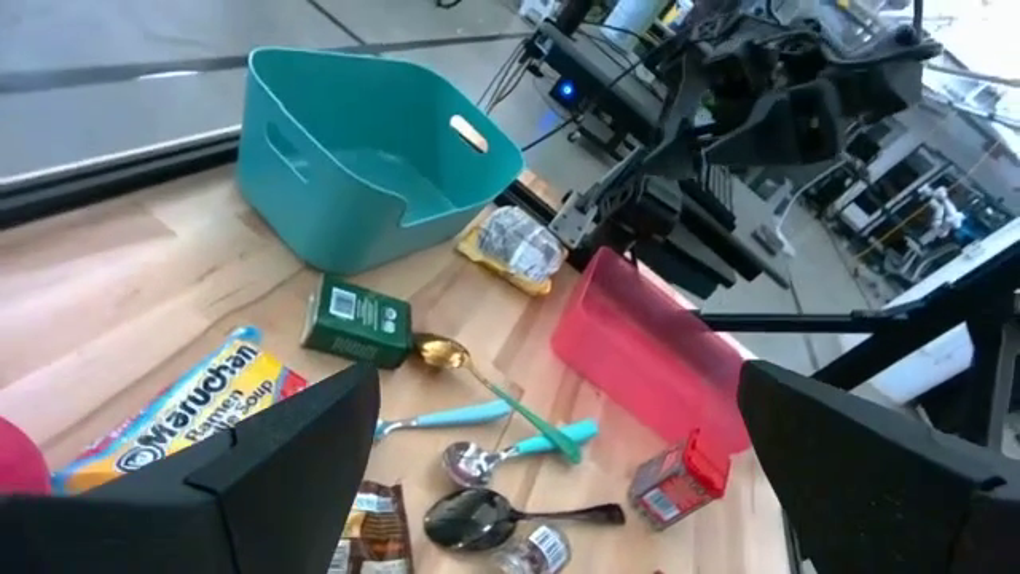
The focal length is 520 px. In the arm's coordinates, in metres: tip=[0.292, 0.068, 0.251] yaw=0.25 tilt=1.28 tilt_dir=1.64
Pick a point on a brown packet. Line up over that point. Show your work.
Brown packet: at (373, 549)
Spot straight below the gripper: below the image
Error right in the image ~ 0.042 m
Error up in the image ~ 0.066 m
Image right, in the arm's axes = (cos(yaw), sin(yaw)) = (cos(0.25), sin(0.25)) = (0.969, 0.247)
Image up, in the arm's axes = (-sin(yaw), cos(yaw)) = (-0.247, 0.969)
Move = error right * image right + error up * image up = 0.042 * (0.969, 0.247) + 0.066 * (-0.247, 0.969) = (0.024, 0.074) m
New position = tip + move = (0.292, 0.068) + (0.024, 0.074) = (0.316, 0.142) m
Distance to move = sqrt(0.024**2 + 0.074**2) = 0.078 m
Lined up already (within 0.02 m)? 0.078 >= 0.02, so no
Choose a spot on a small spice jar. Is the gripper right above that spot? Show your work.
Small spice jar: at (529, 549)
Spot straight below the gripper: below the image
Error right in the image ~ 0.146 m
Error up in the image ~ 0.088 m
Image right, in the arm's axes = (cos(yaw), sin(yaw)) = (cos(0.25), sin(0.25)) = (0.969, 0.247)
Image up, in the arm's axes = (-sin(yaw), cos(yaw)) = (-0.247, 0.969)
Move = error right * image right + error up * image up = 0.146 * (0.969, 0.247) + 0.088 * (-0.247, 0.969) = (0.120, 0.121) m
New position = tip + move = (0.292, 0.068) + (0.120, 0.121) = (0.412, 0.189) m
Distance to move = sqrt(0.120**2 + 0.121**2) = 0.170 m
Lined up (within 0.02 m)? 0.170 >= 0.02, so no
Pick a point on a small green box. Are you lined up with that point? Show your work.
Small green box: at (359, 319)
Spot straight below the gripper: below the image
Error right in the image ~ -0.011 m
Error up in the image ~ 0.230 m
Image right, in the arm's axes = (cos(yaw), sin(yaw)) = (cos(0.25), sin(0.25)) = (0.969, 0.247)
Image up, in the arm's axes = (-sin(yaw), cos(yaw)) = (-0.247, 0.969)
Move = error right * image right + error up * image up = -0.011 * (0.969, 0.247) + 0.230 * (-0.247, 0.969) = (-0.067, 0.220) m
New position = tip + move = (0.292, 0.068) + (-0.067, 0.220) = (0.225, 0.288) m
Distance to move = sqrt((-0.067)**2 + 0.220**2) = 0.230 m
Lined up (within 0.02 m)? 0.230 >= 0.02, so no
